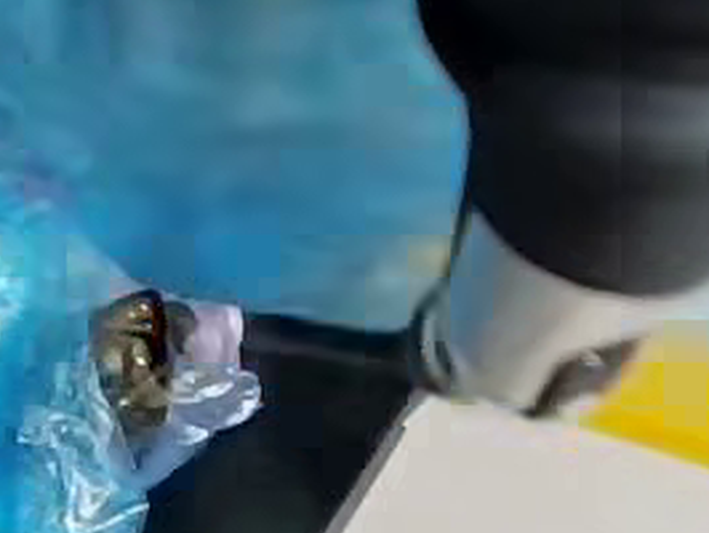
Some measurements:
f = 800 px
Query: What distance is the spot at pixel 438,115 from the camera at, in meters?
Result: 0.130 meters
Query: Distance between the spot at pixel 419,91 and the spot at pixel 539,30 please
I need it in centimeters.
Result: 7.0 centimeters
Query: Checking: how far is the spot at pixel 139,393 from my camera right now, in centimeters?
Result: 30.9 centimeters
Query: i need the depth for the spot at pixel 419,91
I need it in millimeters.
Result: 131 millimeters
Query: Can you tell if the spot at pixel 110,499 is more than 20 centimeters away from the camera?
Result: Yes
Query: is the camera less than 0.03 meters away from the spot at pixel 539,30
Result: No
